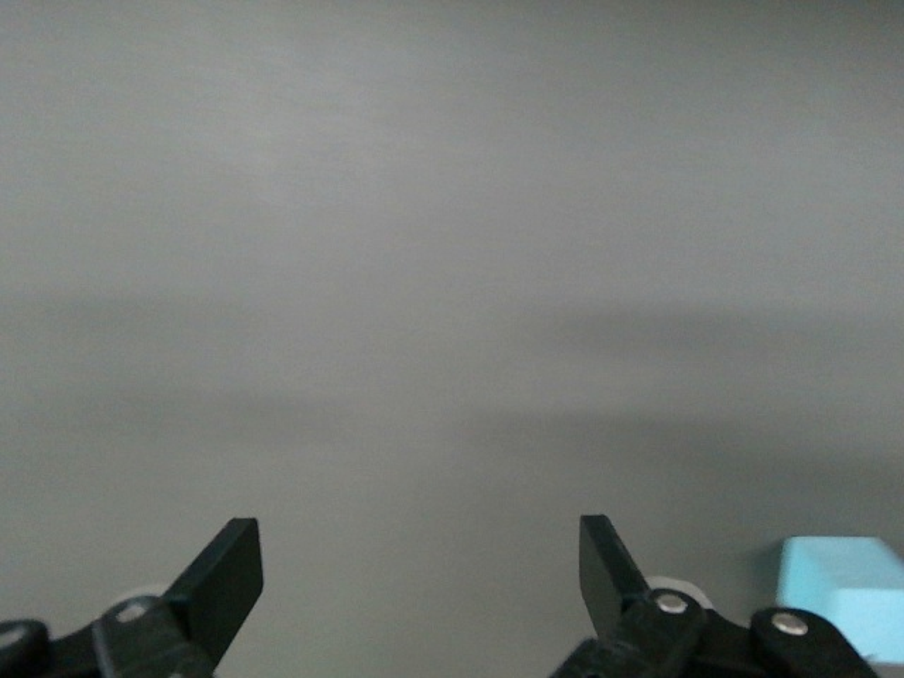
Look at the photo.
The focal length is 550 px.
### Compute the distance along the gripper's forward axis from the finger tips to the blue block. (in cm)
20.7cm

### What move in the plane normal to the approach direction makes the tool tip face the blue block head-on? (in cm)
right by 28.3cm, down by 12.1cm

